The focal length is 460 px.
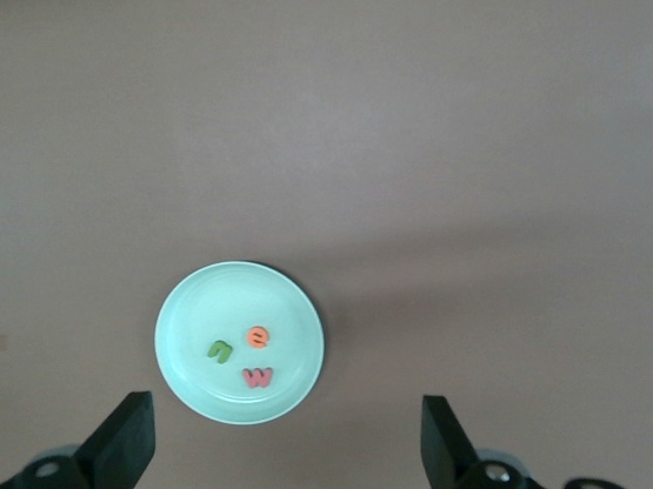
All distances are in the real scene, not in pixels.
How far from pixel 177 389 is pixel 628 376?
21.13 inches

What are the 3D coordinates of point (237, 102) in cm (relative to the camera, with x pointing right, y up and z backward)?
(-10.3, 16.3, -52.0)

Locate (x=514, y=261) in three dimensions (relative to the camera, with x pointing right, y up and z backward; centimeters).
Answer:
(21.8, -2.0, -53.0)

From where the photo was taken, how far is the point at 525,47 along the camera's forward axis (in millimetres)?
497

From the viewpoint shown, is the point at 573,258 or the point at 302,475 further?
the point at 302,475

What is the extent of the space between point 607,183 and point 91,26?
61.9 cm

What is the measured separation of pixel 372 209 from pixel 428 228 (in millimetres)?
69

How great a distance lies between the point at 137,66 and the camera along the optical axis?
520mm

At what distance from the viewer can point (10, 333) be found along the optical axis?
0.57 m

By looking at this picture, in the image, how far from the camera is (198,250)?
1.791 ft

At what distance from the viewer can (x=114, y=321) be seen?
563 mm

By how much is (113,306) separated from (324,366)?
0.889 feet

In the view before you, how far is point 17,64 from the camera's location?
0.53m

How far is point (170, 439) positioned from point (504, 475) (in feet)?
1.87

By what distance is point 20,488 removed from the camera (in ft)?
0.33

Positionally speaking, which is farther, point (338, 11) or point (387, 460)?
point (387, 460)

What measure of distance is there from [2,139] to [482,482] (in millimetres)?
636

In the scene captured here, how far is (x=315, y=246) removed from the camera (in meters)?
0.54

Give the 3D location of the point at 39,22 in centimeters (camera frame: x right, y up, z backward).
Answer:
(-33.5, 25.9, -51.8)

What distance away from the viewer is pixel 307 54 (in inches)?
20.05

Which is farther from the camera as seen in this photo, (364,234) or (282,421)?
(282,421)
